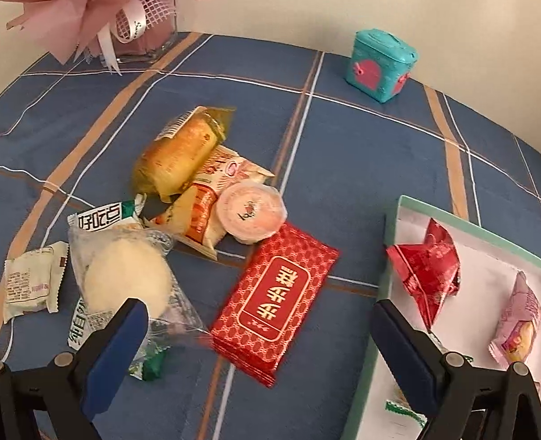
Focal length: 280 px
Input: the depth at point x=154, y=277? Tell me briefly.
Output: I'd estimate 14.6 cm.
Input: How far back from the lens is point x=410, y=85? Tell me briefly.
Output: 38.6 cm.
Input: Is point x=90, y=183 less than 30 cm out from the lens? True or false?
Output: true
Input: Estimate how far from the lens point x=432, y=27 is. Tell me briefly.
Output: Its depth is about 30.9 cm.
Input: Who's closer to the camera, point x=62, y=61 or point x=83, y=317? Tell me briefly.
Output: Point x=83, y=317 is closer.
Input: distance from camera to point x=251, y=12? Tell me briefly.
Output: About 36.9 cm from the camera.
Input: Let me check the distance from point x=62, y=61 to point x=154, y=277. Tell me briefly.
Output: About 32.9 cm apart.
